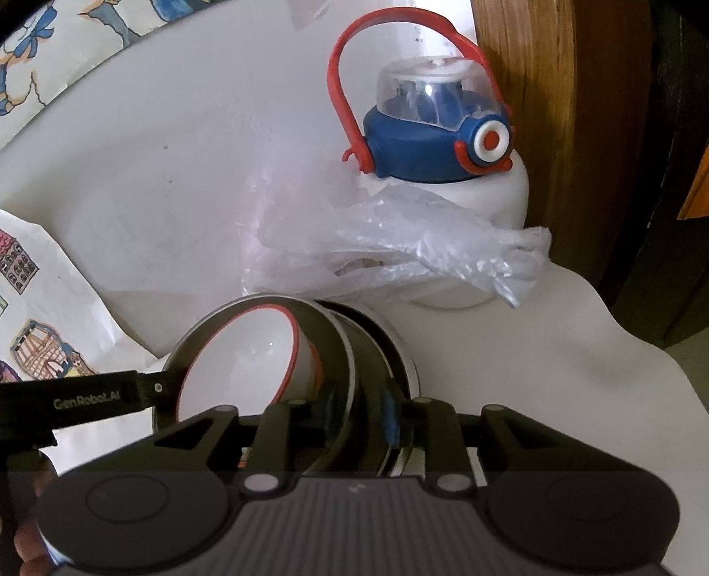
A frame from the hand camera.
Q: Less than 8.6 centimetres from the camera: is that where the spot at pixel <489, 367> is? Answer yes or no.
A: no
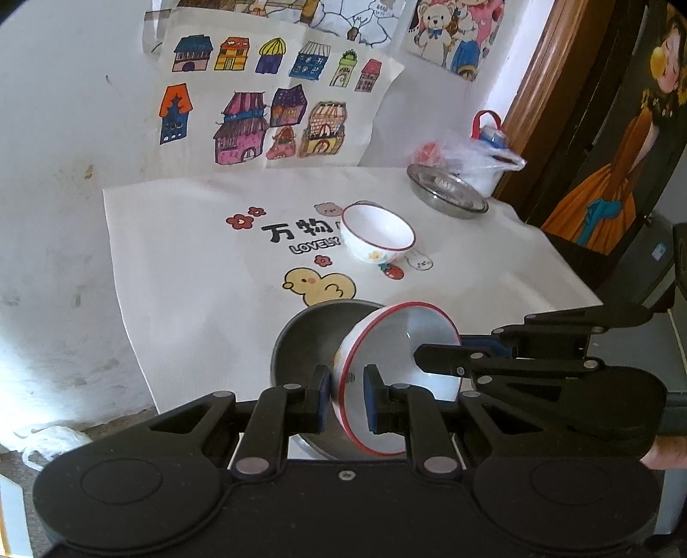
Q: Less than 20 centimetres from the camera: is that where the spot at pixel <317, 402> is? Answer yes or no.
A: yes
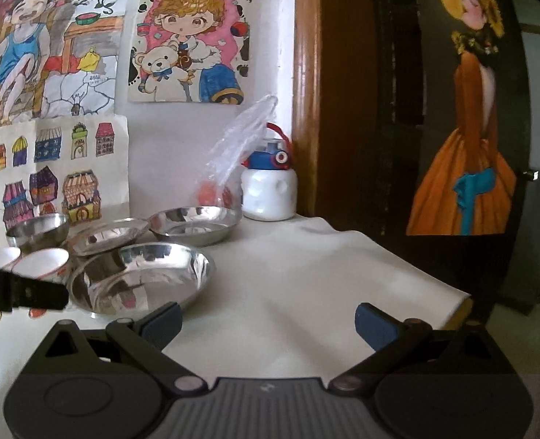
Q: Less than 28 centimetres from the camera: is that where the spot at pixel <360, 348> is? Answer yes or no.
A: yes
